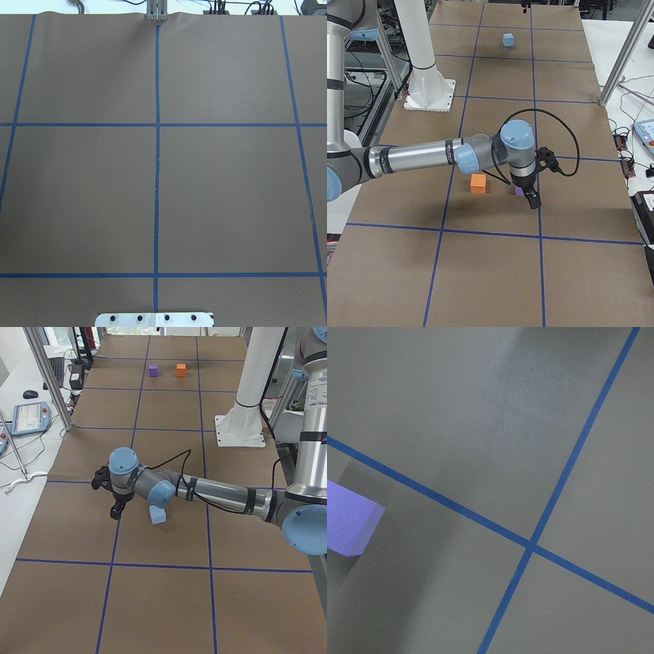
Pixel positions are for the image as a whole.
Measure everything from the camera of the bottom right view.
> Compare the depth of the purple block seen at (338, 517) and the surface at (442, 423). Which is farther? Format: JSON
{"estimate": "surface at (442, 423)"}
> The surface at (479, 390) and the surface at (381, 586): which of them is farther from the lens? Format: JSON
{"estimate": "surface at (479, 390)"}
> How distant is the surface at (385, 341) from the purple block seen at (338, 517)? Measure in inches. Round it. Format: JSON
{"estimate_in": 10}
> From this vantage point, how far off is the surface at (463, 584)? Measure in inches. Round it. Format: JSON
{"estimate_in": 15}
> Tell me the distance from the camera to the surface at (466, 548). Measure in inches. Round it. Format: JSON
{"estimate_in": 15}
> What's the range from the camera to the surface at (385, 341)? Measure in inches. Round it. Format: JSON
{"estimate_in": 16}
